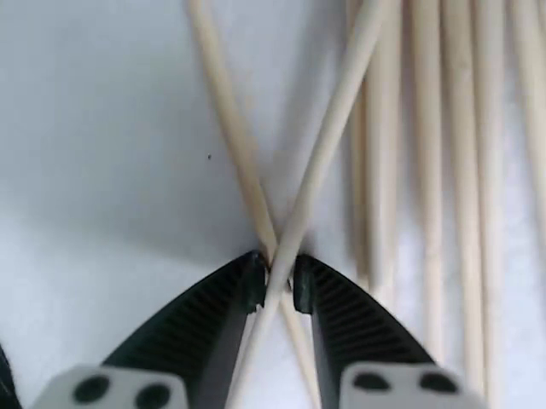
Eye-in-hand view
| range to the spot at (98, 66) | 0.125 m |
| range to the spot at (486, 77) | 0.121 m |
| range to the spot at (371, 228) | 0.137 m |
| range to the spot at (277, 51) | 0.123 m |
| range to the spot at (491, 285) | 0.154 m |
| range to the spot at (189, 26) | 0.120 m |
